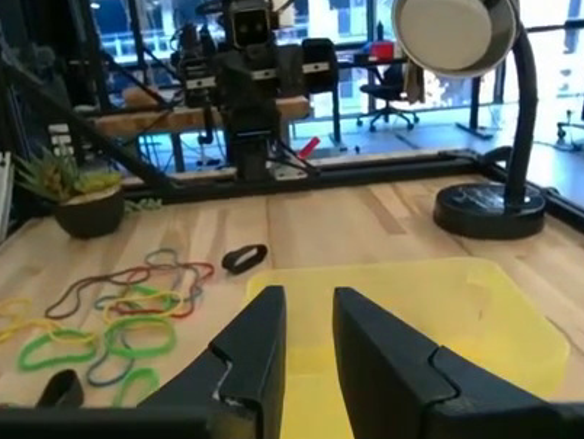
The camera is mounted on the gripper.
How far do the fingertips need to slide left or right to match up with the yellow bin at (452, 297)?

5.0 in right, roughly.

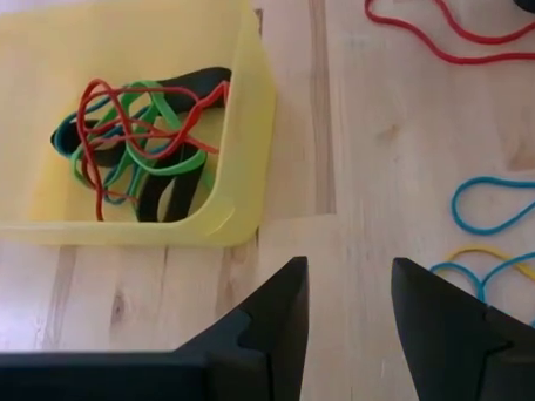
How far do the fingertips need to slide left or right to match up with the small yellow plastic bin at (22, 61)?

7.7 in left, roughly.

